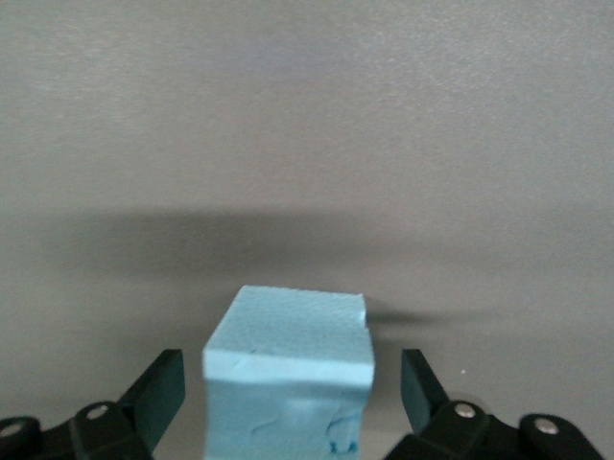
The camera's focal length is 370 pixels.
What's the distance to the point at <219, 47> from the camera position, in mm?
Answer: 158 millimeters
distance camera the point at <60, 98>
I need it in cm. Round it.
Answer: 16 centimeters
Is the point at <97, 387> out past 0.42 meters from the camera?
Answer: no
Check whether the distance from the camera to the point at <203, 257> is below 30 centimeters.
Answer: yes
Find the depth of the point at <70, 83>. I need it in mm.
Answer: 163 millimeters
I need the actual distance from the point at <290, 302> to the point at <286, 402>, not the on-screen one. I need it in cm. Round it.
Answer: 5 centimeters
